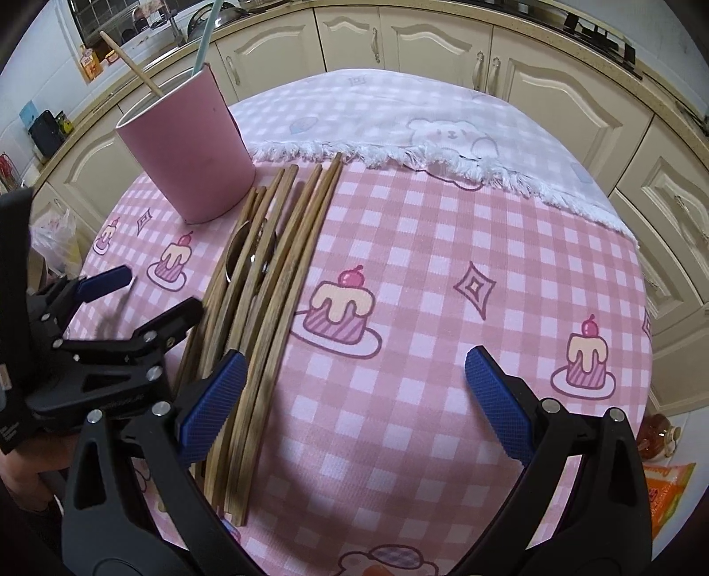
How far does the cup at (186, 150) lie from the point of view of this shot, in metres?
That's 0.142 m.
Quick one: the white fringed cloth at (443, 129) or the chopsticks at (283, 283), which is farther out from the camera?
That would be the white fringed cloth.
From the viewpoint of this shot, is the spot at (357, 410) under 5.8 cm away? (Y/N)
N
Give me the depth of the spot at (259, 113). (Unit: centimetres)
27.3 cm or so.
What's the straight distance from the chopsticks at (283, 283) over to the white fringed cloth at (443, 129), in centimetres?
Around 18.7 cm, point to point.
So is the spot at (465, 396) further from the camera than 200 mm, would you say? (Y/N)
N
